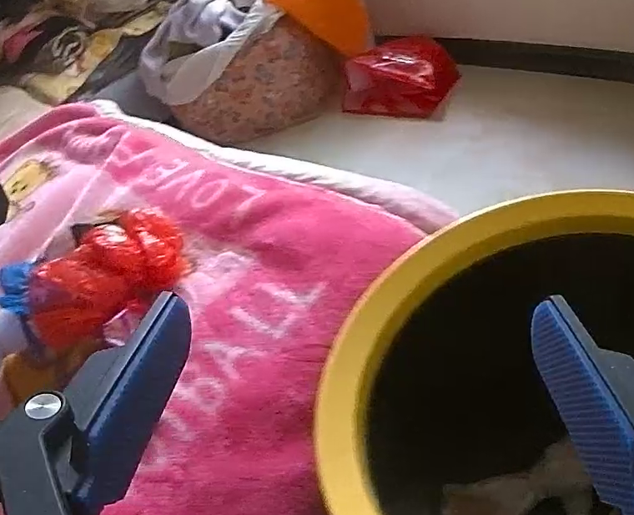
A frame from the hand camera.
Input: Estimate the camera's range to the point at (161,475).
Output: 27.8cm
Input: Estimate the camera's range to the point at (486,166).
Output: 118.9cm
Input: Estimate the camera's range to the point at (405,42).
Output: 154.6cm
